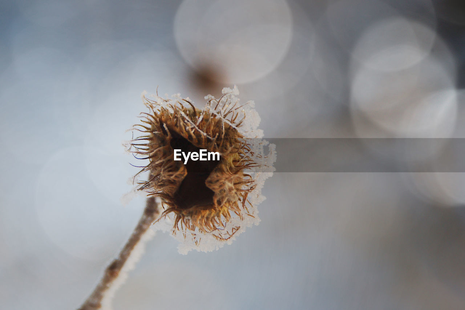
Depth reading at the thin branch?

44 mm.

Say the depth of point column 203, row 128.

39 mm.

How much distance separates the camera from point column 215, row 234?

44 mm.

Find the distance between point column 238, row 213 and the thin branch at pixel column 122, row 260.

21 mm.

